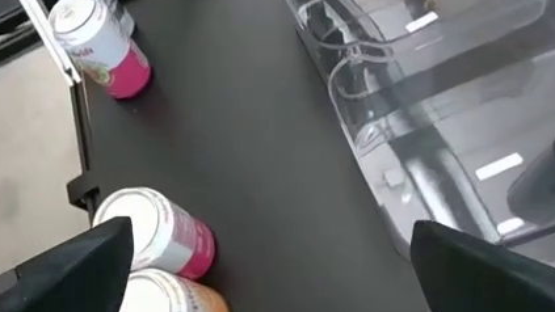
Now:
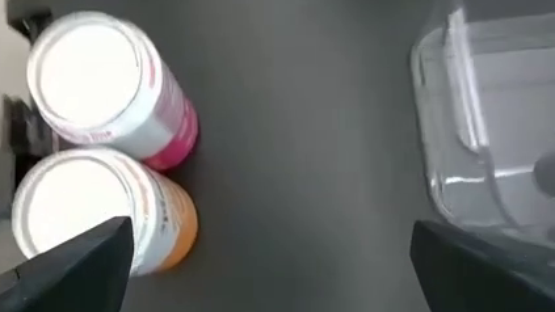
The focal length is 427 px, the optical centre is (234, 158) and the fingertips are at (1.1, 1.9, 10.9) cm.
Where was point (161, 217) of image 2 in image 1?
[191, 306]
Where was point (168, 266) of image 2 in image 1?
out of view
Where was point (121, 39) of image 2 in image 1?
[144, 199]
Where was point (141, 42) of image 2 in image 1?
[155, 197]
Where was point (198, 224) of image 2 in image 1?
out of view
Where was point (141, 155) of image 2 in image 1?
[174, 269]
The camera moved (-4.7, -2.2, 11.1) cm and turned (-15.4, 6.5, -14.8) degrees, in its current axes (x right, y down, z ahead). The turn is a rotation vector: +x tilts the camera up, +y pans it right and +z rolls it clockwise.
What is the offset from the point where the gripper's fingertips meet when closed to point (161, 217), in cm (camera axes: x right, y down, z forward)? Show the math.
Match in image 1: (191, 306)
Lens distortion: small
Corrected for the turn = (191, 306) rotated by (15.4, -6.5, 14.8) degrees = (124, 167)
Parallax in y = 167 - 217 = -50 px
Pixels from centre = 167 - 158 = 9 px
Depth = (focal length × move down - pixels from centre × move ahead) / parallax = (427 × (-2.2) - 9 × 11.1) / (-50) = (-939.4 - 99.9) / (-50) = -1039.3 / (-50) = 20.8 cm
Right of the camera = (x - centre x) × depth / focal length = (161 - 234) × 20.8 / 427 = -3.6 cm
Down from the camera = (y - centre y) × depth / focal length = (217 - 158) × 20.8 / 427 = 2.9 cm
From the fingertips = (right, down, depth) - fingertips = (-3.6, 2.9, 20.8) - (1.1, 1.9, 10.9) = (-4.7, 1.0, 9.9) cm
Between the fingers? no
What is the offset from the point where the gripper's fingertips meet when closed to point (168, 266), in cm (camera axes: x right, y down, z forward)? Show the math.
Match in image 1: out of view, so can't triangulate
Estimated depth ≈ 28.4 cm
Right of the camera = (x - centre x) × depth / focal length = (168 - 234) × 28.4 / 427 = -4.4 cm
Down from the camera = (y - centre y) × depth / focal length = (266 - 158) × 28.4 / 427 = 7.2 cm
From the fingertips = (right, down, depth) - fingertips = (-4.4, 7.2, 28.4) - (1.1, 1.9, 10.9) = (-5.5, 5.3, 17.5) cm
Between the fingers? no
